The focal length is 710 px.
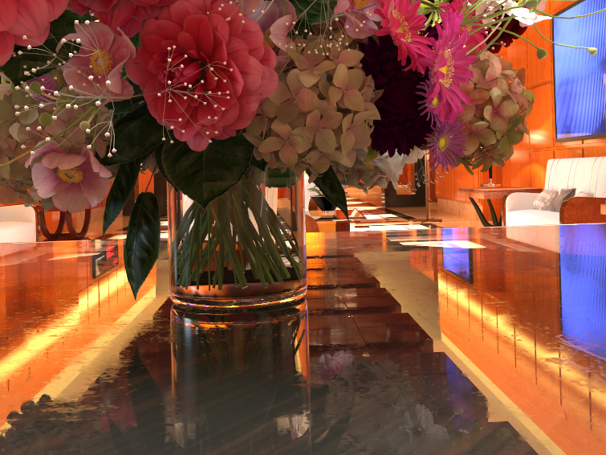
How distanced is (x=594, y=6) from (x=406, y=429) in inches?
292

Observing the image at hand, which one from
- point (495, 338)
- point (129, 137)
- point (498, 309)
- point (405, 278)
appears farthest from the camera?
point (405, 278)

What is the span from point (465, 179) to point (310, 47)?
1202cm

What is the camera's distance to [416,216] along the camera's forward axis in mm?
12957

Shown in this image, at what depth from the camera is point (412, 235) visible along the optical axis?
4.53 ft

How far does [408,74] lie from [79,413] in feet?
1.20

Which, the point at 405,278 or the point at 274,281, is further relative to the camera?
the point at 405,278

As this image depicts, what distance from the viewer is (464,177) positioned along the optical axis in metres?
12.3

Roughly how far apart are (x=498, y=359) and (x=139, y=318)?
33cm

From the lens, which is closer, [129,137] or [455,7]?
[129,137]

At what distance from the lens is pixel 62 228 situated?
1027 cm

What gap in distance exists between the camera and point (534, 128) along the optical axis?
878 centimetres

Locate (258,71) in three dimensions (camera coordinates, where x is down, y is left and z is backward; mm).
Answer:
(-108, 31, -491)

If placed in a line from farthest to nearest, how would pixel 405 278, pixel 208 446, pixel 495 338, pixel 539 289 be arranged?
pixel 405 278
pixel 539 289
pixel 495 338
pixel 208 446

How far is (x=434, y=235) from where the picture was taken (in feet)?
4.54

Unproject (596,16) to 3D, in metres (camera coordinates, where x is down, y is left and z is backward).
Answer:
(-2.07, -2.90, -6.80)

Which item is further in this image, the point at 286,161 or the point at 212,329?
the point at 212,329

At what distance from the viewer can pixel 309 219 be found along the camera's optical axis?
471cm

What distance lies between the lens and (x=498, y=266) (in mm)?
926

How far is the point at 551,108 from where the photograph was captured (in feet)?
26.9

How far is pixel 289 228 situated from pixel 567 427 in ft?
1.26

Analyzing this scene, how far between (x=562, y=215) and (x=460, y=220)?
548 centimetres

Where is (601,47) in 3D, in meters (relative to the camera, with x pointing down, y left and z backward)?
(-1.75, -2.91, -6.74)
